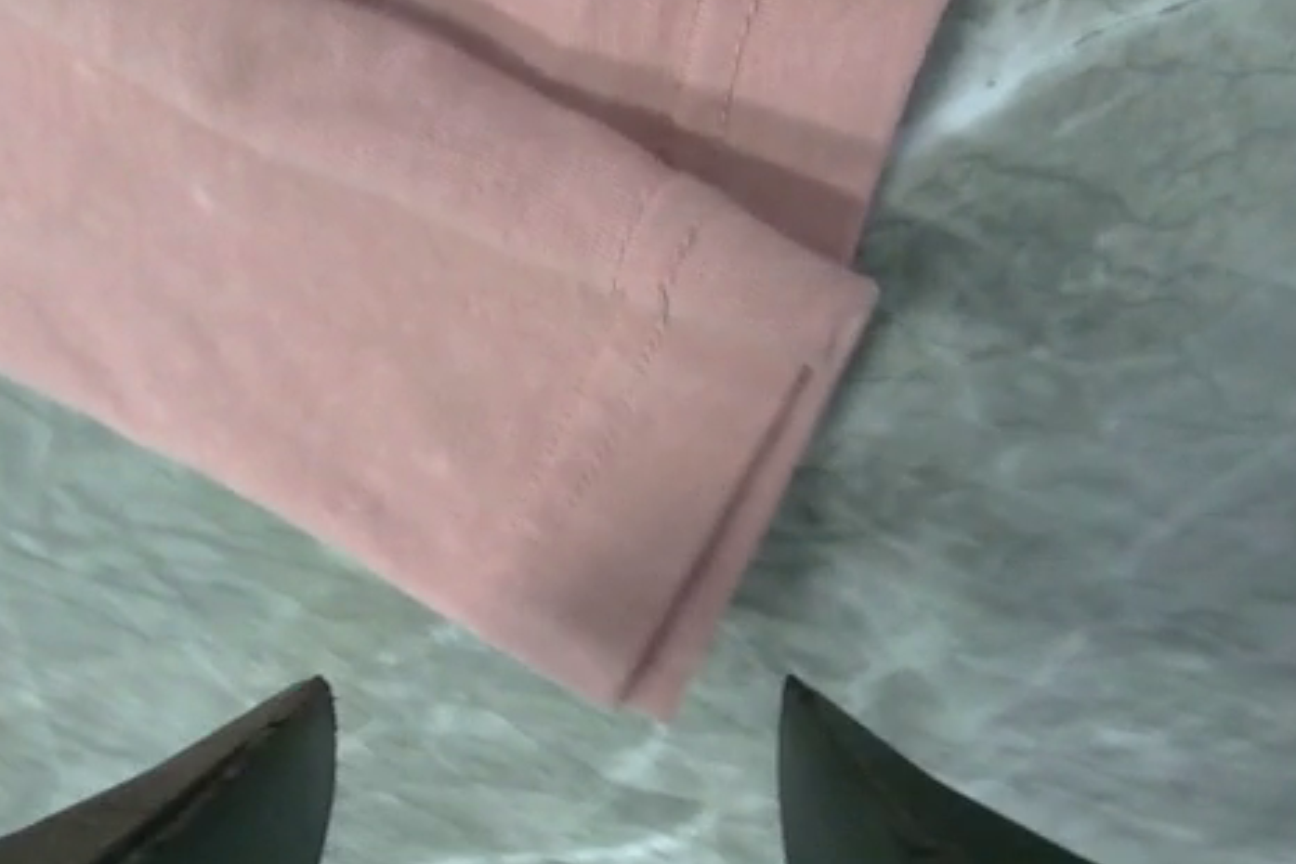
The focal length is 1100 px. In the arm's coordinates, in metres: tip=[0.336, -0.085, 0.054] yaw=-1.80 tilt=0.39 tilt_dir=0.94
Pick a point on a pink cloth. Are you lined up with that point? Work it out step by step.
Pink cloth: at (249, 126)
Going straight down, the gripper lands at: (626, 573)
Error right in the picture ≈ -0.048 m
Error up in the picture ≈ 0.065 m
Picture right, in the arm's axes = (cos(yaw), sin(yaw)) = (cos(-1.80), sin(-1.80)) = (-0.227, -0.974)
Picture up, in the arm's axes = (-sin(yaw), cos(yaw)) = (0.974, -0.227)
Move = error right * picture right + error up * picture up = -0.048 * (-0.227, -0.974) + 0.065 * (0.974, -0.227) = (0.074, 0.032) m
New position = tip + move = (0.336, -0.085) + (0.074, 0.032) = (0.410, -0.053) m
Distance to move = sqrt(0.074^2 + 0.032^2) = 0.081 m
Lined up (within 0.02 m)? 0.081 >= 0.02, so no
